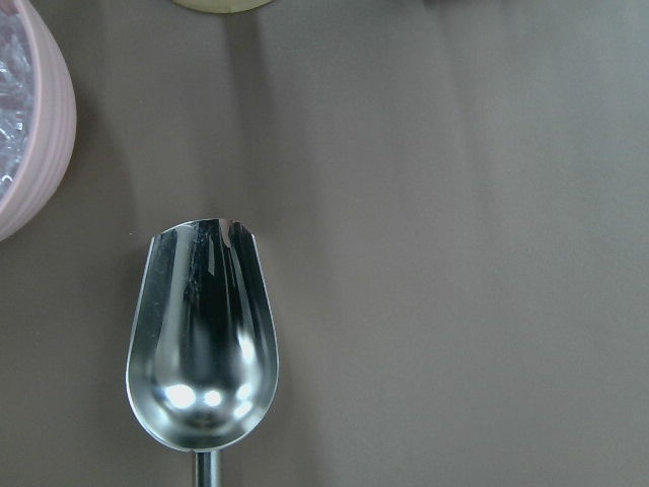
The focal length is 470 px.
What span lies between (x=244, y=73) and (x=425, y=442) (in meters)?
0.292

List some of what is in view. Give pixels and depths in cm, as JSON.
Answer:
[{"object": "scoop", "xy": [203, 344], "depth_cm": 30.5}]

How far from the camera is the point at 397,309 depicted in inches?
13.08

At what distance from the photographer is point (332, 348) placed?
33.4 cm

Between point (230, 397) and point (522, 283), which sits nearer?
point (230, 397)

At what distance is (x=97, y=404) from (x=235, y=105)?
0.238m

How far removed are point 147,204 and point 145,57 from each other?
10.5 cm

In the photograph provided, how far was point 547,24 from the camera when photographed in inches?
12.87

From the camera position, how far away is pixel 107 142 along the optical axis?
337mm

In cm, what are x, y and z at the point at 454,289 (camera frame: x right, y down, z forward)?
(9.1, 3.4, 33.1)

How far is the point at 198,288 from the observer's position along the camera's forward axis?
0.312 m

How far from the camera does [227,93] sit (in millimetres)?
334

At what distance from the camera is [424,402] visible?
33.2 centimetres

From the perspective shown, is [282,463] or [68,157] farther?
[282,463]

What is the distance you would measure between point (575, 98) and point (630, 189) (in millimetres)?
74

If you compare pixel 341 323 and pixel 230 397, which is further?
pixel 341 323

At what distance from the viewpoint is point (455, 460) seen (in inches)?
13.07

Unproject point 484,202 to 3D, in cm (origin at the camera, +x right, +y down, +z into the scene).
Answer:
(11.1, -2.8, 32.9)
